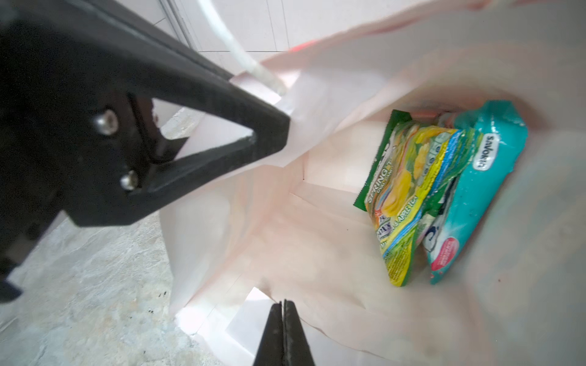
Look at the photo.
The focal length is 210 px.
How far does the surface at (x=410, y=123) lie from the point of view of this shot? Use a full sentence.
The surface at (x=410, y=123) lies at roughly 203 millimeters from the camera.

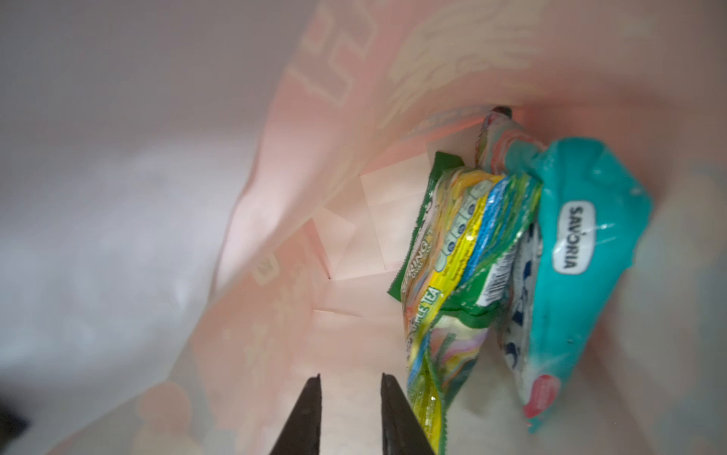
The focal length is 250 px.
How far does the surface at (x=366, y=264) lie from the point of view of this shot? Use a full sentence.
The surface at (x=366, y=264) lies at roughly 295 millimeters from the camera.

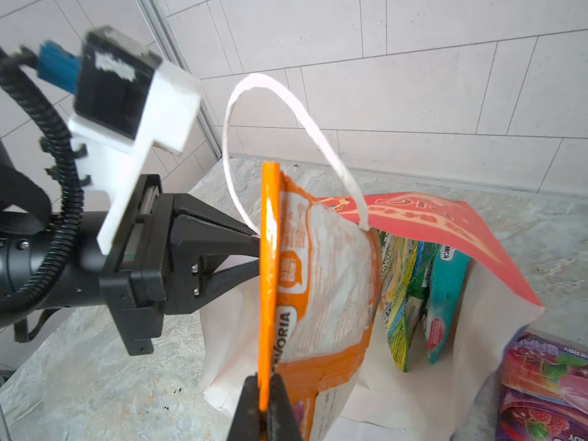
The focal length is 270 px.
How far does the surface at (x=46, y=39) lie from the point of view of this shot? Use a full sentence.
The surface at (x=46, y=39) lies at roughly 473 millimeters from the camera.

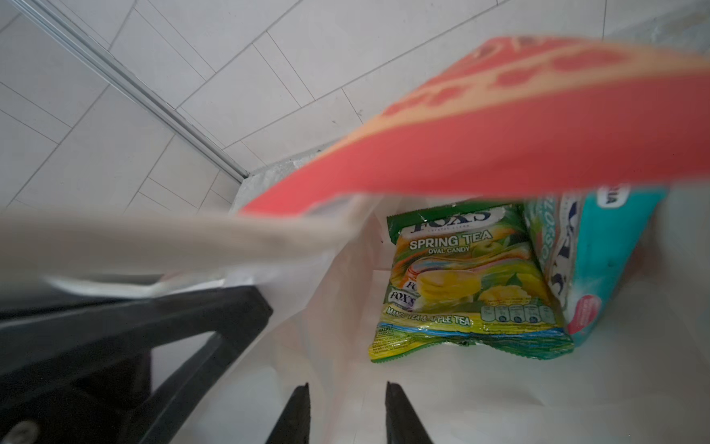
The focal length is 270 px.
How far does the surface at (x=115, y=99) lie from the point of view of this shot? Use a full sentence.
The surface at (x=115, y=99) lies at roughly 562 millimeters from the camera.

